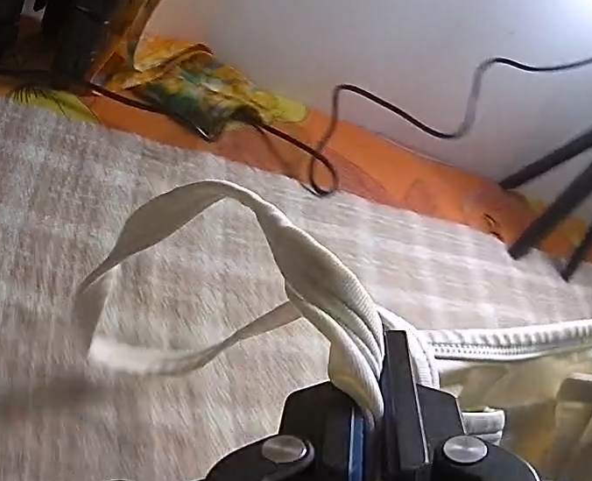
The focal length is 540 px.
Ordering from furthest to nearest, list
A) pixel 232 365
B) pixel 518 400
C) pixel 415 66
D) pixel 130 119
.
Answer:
pixel 415 66
pixel 130 119
pixel 232 365
pixel 518 400

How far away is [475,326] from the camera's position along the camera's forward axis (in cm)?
32.1

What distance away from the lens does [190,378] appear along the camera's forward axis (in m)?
0.207

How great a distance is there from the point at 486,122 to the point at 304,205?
0.166 meters

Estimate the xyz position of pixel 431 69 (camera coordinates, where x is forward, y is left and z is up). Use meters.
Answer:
(0.331, -0.088, 0.112)

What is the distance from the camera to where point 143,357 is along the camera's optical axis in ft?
0.668

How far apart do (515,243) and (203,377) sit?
286 millimetres

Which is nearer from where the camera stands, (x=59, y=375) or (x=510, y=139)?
(x=59, y=375)

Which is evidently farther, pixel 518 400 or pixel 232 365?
pixel 232 365

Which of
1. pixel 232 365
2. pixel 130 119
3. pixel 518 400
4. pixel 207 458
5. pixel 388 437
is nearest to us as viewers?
pixel 388 437

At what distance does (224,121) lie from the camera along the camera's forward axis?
1.005 ft

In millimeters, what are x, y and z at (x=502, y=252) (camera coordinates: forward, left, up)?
(392, -158, -11)

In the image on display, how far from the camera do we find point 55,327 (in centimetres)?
19.3

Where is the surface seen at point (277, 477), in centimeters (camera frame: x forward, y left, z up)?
(7.5, 0.4, -3.5)

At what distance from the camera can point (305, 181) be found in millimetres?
320

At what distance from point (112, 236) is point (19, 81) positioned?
0.354 feet

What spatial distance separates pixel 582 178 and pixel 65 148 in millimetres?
356

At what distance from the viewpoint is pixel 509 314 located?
0.345 meters

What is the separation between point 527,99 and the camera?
357mm

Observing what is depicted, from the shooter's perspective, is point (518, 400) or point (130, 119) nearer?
point (518, 400)

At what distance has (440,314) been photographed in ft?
1.019

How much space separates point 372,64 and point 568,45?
142mm

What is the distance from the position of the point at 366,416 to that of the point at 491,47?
0.300 m
